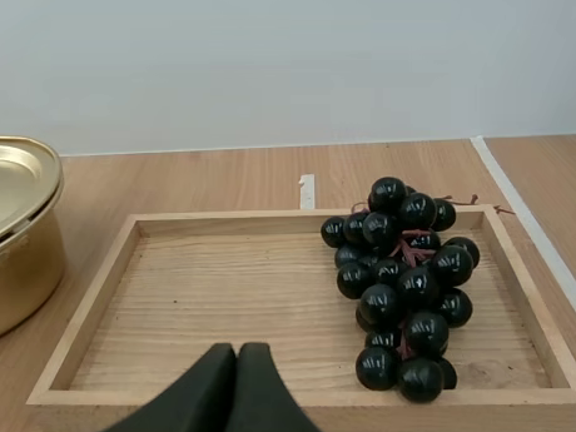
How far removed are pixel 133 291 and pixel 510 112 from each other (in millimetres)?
369

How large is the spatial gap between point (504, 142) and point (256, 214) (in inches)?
10.37

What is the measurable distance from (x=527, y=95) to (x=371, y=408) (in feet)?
1.16

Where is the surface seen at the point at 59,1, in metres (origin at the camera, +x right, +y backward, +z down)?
(-0.192, -0.414, -0.180)

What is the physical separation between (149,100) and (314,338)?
30.0 cm

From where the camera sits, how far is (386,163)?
0.44 metres

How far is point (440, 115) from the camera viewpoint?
45.8 cm

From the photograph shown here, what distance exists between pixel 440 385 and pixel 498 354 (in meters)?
0.06

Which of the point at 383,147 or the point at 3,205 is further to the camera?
the point at 383,147

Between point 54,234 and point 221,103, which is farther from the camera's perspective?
point 221,103

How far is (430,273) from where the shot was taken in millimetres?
239

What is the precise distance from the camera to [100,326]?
11.26 inches

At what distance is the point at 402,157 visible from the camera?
448 mm

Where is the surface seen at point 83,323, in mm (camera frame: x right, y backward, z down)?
(-114, -269, 60)

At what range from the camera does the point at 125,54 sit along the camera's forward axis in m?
0.44

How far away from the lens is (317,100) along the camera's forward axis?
0.45m

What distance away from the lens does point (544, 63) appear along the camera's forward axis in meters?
0.42

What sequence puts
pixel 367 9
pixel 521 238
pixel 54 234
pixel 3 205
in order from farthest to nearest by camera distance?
pixel 367 9, pixel 521 238, pixel 54 234, pixel 3 205

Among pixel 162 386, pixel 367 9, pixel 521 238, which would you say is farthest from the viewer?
pixel 367 9

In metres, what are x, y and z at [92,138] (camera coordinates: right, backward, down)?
(-0.195, -0.487, -0.077)

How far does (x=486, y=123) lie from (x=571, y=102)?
0.253 feet

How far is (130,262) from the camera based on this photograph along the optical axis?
1.095 feet
